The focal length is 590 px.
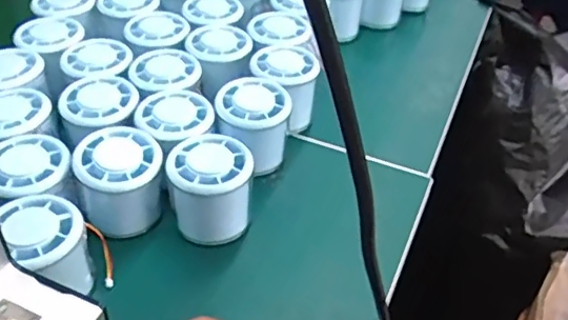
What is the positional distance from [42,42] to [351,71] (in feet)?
0.939

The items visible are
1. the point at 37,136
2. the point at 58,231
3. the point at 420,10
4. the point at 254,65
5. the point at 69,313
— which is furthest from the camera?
the point at 420,10

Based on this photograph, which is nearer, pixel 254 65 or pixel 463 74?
pixel 254 65

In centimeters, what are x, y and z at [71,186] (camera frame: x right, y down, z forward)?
(-14.1, 1.8, 39.0)

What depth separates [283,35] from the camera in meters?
0.520

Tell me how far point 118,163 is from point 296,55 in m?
0.185

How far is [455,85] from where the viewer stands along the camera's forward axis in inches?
22.29

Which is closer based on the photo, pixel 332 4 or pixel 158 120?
pixel 158 120

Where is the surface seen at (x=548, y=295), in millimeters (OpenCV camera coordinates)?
(304, 155, 679)

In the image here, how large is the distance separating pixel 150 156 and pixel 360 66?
0.871 ft

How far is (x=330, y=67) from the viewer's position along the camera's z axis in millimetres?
193

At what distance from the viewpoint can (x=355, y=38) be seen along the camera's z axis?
24.85 inches

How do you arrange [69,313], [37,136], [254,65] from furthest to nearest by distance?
[254,65], [37,136], [69,313]

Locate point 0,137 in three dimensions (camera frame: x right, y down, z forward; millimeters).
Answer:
(-194, -16, 405)

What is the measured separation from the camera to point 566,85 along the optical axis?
0.673m

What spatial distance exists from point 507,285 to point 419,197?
36.3 cm

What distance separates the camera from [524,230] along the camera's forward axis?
2.379 ft

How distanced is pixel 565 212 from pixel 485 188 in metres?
0.114

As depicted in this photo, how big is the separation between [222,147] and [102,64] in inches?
5.68

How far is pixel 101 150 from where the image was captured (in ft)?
1.286

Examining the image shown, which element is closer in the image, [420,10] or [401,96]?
[401,96]

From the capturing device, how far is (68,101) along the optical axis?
435mm

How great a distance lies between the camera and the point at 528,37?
26.90 inches
